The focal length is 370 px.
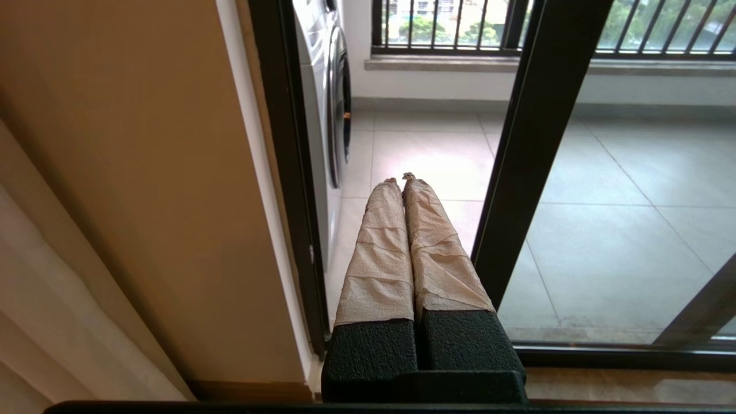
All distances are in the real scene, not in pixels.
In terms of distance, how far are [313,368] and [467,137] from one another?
1519 millimetres

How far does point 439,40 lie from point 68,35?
2.417 m

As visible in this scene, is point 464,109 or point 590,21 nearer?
point 590,21

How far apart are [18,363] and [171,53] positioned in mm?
562

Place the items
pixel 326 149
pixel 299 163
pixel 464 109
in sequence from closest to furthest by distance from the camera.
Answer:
pixel 299 163, pixel 326 149, pixel 464 109

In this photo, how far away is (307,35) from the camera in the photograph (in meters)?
0.852

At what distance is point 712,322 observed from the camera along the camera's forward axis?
965 millimetres

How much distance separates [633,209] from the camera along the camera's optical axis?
5.410 feet

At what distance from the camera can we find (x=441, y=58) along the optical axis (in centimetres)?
236.6

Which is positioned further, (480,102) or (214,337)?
(480,102)

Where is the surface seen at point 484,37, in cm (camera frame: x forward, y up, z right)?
(246.0, 117.5, 77.5)

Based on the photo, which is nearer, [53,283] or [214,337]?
[53,283]

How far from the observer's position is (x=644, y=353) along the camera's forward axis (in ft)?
3.480

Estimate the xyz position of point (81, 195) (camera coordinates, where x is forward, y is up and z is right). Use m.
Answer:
(0.601, 0.031, -0.465)

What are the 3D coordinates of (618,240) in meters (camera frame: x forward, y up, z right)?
(1.516, -0.107, 1.031)

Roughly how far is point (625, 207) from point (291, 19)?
1737 mm

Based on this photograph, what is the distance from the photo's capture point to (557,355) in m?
1.054

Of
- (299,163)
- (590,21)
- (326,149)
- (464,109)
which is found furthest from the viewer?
(464,109)

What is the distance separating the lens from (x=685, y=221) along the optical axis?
62.01 inches

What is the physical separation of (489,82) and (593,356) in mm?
1767

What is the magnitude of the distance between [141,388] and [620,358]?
122.4cm

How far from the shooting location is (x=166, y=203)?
23.39 inches

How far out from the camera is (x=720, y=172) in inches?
69.16
